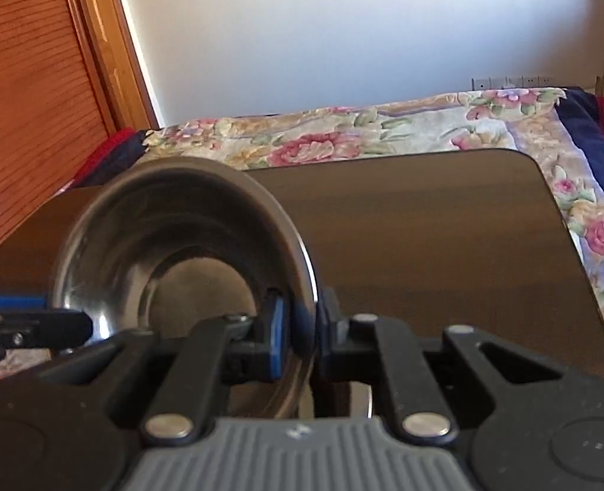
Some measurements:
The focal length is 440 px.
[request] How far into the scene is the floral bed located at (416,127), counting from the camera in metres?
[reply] Roughly 1.19m.
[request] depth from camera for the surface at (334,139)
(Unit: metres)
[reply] Roughly 1.24m.
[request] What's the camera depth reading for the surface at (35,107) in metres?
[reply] Roughly 1.05m.
